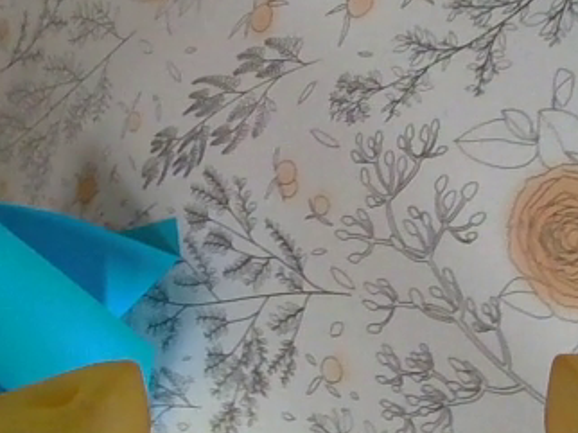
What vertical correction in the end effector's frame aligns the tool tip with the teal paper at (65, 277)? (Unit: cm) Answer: Go 9.5 centimeters down.
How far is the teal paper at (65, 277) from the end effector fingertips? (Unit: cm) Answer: 20.6 centimeters, roughly.
